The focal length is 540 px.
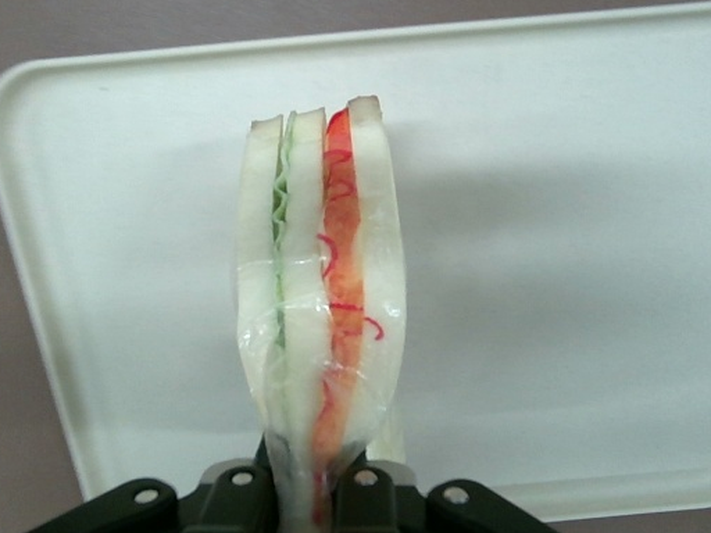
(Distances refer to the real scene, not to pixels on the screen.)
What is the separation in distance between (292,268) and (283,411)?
0.040 metres

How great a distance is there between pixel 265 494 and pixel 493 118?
197mm

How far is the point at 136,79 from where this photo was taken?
0.795ft

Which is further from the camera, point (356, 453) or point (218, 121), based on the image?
point (218, 121)

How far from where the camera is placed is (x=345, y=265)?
0.153 m

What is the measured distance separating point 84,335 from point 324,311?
0.189 m

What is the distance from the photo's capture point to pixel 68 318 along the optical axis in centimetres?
27.6

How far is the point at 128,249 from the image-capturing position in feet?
0.872

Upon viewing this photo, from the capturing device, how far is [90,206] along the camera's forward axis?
0.851ft

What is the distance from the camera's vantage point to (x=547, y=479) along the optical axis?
0.308 metres

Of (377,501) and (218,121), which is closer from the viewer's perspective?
(377,501)

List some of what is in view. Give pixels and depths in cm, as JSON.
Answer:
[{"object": "tray", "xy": [579, 244], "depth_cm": 26.7}, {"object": "sandwich", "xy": [318, 300], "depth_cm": 14.8}]

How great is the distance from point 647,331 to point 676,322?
1.6 cm

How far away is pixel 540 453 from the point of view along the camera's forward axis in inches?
11.93

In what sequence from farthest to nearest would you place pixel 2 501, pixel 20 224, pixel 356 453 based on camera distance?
1. pixel 2 501
2. pixel 20 224
3. pixel 356 453

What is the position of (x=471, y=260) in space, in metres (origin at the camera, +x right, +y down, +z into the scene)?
(0.058, -0.003, 0.268)

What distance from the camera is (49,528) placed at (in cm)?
10.1

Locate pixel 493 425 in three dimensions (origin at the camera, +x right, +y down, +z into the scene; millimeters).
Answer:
(76, 88, 297)
